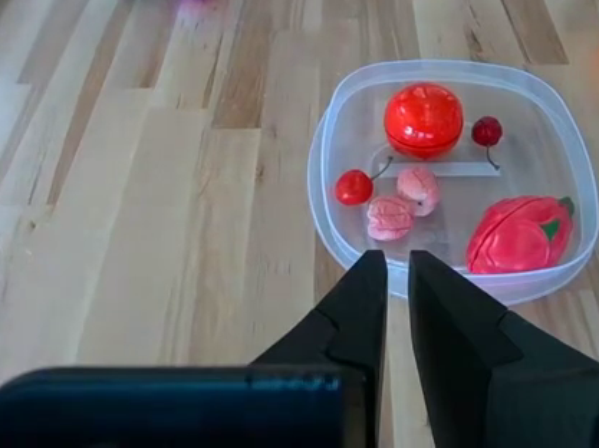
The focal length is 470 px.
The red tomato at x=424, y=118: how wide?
2.1in
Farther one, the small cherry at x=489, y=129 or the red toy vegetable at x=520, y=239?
the small cherry
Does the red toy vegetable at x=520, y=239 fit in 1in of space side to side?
nope
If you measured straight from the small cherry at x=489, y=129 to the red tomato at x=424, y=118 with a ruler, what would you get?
2.4in
